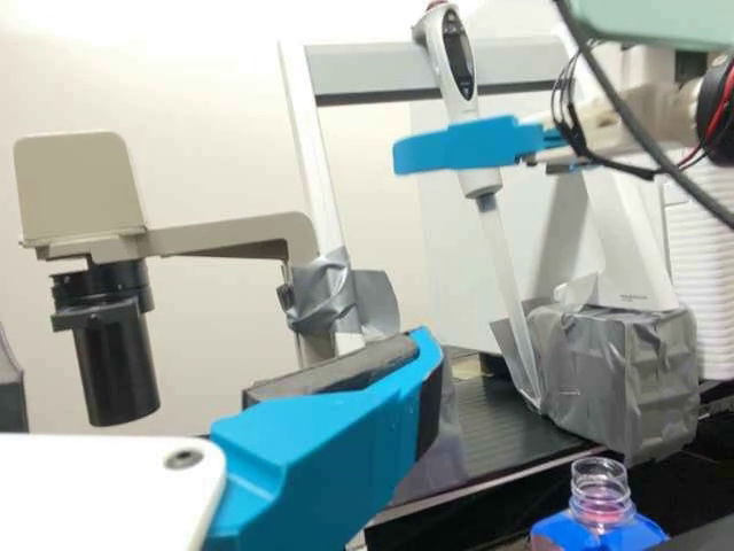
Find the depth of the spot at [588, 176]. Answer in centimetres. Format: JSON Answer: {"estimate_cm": 46.9}
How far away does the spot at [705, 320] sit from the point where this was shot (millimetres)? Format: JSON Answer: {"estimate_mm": 447}
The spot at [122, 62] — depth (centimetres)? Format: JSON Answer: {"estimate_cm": 121.5}
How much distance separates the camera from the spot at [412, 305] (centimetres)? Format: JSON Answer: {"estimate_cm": 133.2}
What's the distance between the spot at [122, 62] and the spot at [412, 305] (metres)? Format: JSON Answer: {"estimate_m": 0.931}
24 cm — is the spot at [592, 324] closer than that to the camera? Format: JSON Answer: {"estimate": false}
